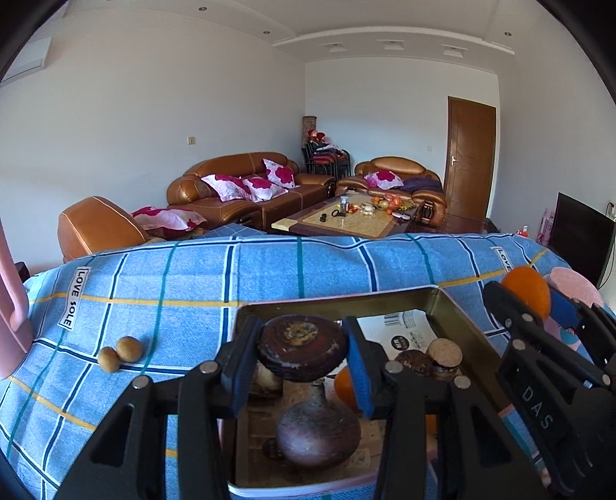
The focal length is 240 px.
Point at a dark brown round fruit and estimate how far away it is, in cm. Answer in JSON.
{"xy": [300, 348], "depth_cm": 9.5}
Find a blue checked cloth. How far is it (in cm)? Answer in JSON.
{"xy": [176, 295], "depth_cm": 23.4}
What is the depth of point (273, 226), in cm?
150.3
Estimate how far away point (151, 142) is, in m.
1.764
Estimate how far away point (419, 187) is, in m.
2.886
